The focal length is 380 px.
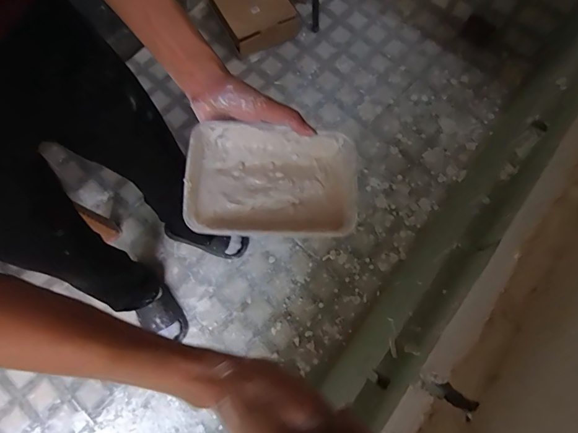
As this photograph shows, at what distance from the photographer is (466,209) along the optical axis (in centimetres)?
131.8

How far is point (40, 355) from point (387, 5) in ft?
5.548

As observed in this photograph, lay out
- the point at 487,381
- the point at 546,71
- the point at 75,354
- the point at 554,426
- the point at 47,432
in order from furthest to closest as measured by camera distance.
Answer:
the point at 546,71 → the point at 47,432 → the point at 487,381 → the point at 554,426 → the point at 75,354

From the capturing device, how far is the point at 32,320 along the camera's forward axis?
0.293 metres

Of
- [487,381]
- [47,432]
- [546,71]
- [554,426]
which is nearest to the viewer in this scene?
[554,426]

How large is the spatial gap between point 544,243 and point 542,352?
129 mm

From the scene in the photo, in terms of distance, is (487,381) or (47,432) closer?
(487,381)

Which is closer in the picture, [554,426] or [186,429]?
[554,426]

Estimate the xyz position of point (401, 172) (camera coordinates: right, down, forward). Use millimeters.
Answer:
(406, -159, 1371)

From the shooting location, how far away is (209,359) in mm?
276

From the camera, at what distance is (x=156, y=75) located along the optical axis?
21.81 inches

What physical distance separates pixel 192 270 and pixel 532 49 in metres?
1.463

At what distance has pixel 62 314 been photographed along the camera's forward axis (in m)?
0.303

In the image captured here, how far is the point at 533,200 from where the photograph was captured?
19.58 inches

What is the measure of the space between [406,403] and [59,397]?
111.9 centimetres

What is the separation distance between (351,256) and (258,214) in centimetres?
91.8

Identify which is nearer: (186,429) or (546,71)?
(186,429)

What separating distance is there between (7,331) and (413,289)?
3.705 ft

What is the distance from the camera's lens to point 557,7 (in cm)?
127.0

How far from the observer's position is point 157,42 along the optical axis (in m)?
0.392

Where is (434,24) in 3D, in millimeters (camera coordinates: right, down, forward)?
(609, -805, 1593)

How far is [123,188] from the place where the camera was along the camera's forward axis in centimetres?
127.8

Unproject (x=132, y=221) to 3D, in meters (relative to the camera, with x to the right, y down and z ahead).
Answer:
(-0.523, 0.018, 1.270)
